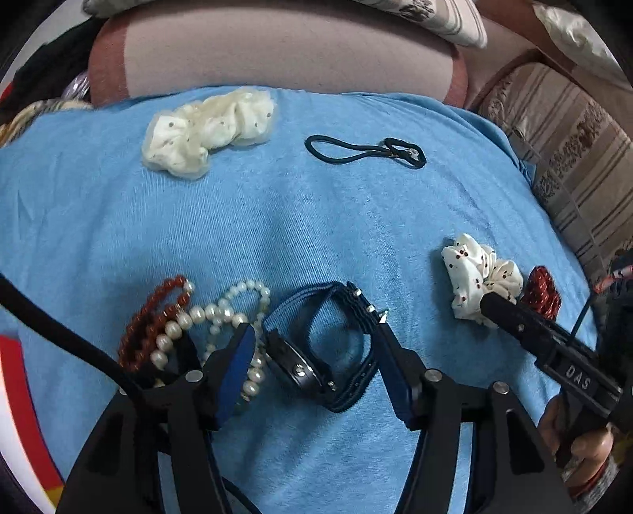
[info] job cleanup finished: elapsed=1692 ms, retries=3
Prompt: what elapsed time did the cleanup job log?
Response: 1692 ms

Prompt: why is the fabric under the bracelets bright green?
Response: it isn't green, the fabric under the bracelets is blue.

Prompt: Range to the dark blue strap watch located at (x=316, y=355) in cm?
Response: 12.4 cm

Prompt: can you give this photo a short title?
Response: accessories laid out on blue fabric

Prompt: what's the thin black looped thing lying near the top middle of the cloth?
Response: it looks like a black hair tie or cord loop.

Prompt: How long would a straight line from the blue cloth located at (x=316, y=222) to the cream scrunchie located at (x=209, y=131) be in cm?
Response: 11.7 cm

